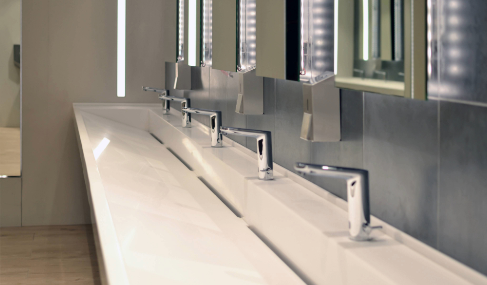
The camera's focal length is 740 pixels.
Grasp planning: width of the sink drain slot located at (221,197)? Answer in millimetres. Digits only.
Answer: 17
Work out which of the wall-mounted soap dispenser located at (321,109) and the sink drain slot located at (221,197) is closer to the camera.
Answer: wall-mounted soap dispenser
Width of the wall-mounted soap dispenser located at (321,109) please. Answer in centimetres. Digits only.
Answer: 11.1
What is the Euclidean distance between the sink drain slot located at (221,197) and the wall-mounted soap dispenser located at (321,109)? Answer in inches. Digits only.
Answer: 29.4
